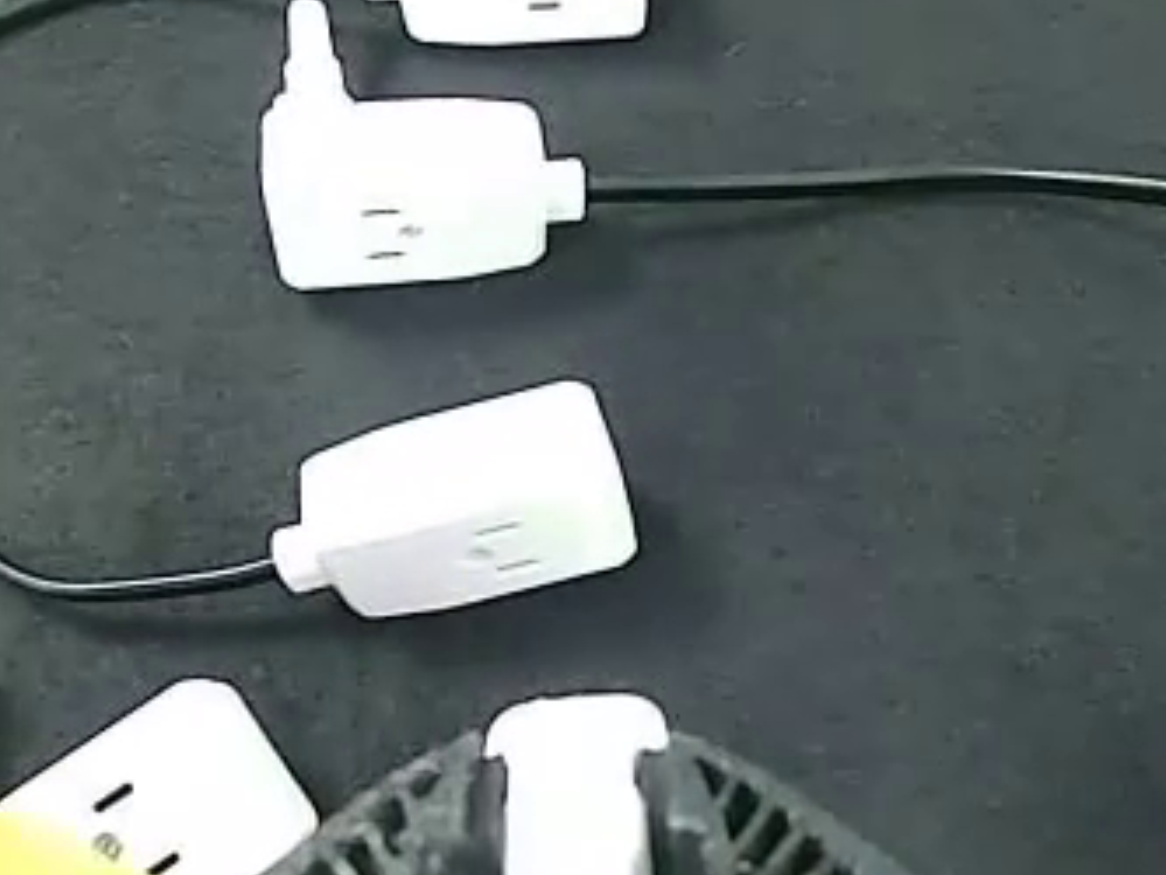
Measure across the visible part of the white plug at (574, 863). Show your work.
Physical size ≈ 1.1 cm
Edge pixels: (500, 869), (650, 857)
Size in pixels = √((650 - 500)² + (869 - 857)²) = 150 px
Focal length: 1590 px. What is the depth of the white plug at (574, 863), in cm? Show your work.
Depth = focal length · physical size / size in pixels = 1590 · 1.1 / 150 = 11.7 cm
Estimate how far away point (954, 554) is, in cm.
25.4
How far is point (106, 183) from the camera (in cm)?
30.2
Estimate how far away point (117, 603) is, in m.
0.262
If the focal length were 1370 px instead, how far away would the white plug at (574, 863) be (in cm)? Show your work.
Depth = focal length · physical size / size in pixels = 1370 · 1.1 / 150 = 10.0 cm
